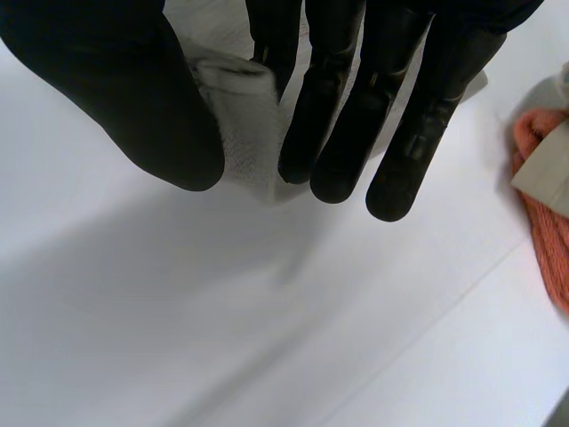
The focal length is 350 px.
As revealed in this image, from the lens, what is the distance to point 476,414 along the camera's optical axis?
26.0 cm

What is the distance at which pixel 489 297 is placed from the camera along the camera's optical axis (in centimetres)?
29.1

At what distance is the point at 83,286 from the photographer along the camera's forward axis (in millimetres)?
184

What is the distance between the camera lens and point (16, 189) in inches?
7.19

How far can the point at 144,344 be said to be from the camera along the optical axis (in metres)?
0.19

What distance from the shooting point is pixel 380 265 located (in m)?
0.26

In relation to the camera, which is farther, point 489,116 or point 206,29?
point 489,116

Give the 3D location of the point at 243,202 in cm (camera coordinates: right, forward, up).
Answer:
(-2.4, 22.4, 0.5)

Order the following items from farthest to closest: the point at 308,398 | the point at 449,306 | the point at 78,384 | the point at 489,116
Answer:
the point at 489,116 → the point at 449,306 → the point at 308,398 → the point at 78,384

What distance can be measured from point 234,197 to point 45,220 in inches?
4.08

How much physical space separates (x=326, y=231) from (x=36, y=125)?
7.30 inches

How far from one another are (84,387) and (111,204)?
96 millimetres

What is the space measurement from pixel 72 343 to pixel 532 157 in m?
0.35

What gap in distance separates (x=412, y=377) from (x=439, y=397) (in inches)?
1.10

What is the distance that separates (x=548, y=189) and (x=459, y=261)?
8.7cm

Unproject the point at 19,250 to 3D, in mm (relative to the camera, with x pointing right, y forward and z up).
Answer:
(-134, 177, -20)

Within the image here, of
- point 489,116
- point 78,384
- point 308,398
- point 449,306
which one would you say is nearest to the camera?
point 78,384

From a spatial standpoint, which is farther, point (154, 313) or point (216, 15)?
point (216, 15)

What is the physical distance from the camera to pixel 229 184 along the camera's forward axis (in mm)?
222

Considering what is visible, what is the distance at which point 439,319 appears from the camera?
0.871 feet

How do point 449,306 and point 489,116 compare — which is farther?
point 489,116

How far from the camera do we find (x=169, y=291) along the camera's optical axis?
19.9 centimetres

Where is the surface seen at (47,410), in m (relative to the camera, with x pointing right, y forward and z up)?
(-0.113, 0.168, -0.097)
